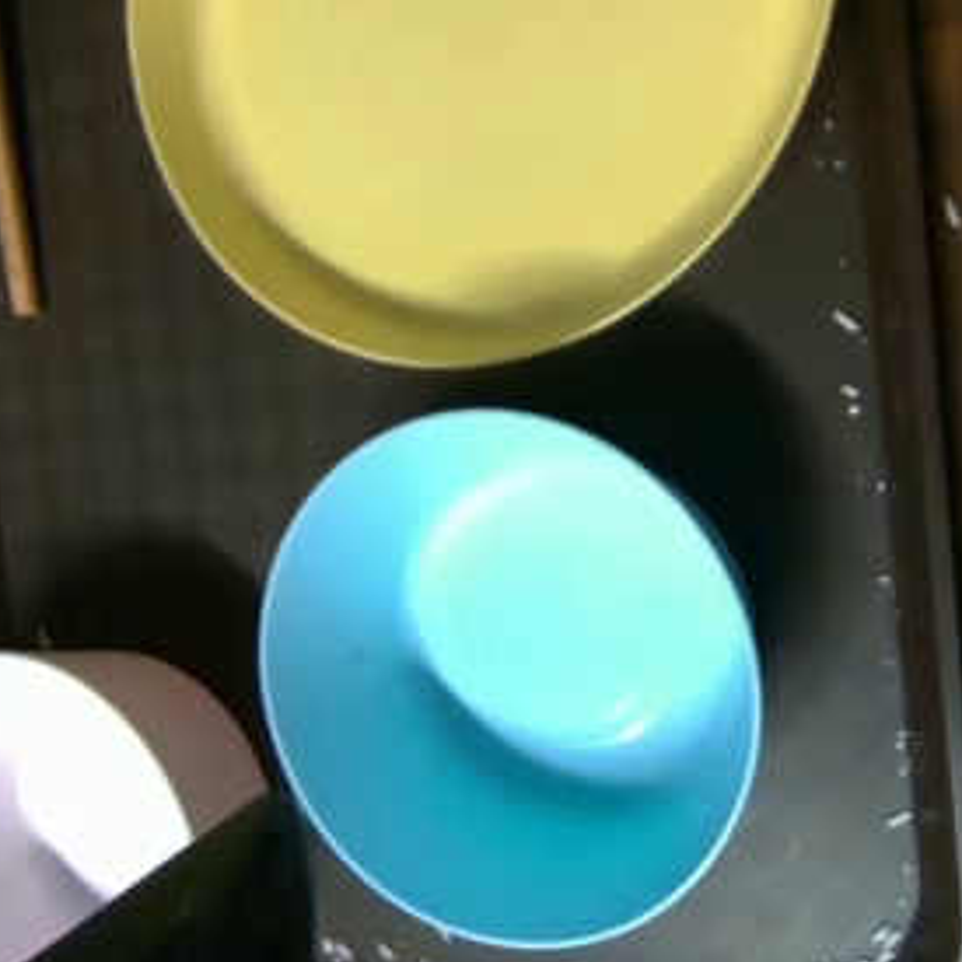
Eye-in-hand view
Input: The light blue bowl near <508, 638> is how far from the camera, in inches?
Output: About 11.5 in.
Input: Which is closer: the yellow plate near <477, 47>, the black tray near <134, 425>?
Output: The yellow plate.
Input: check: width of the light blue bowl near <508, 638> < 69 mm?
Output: No.
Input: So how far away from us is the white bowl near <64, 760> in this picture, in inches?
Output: About 13.4 in.
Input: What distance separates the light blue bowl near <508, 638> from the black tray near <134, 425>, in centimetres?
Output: About 13.1 cm.
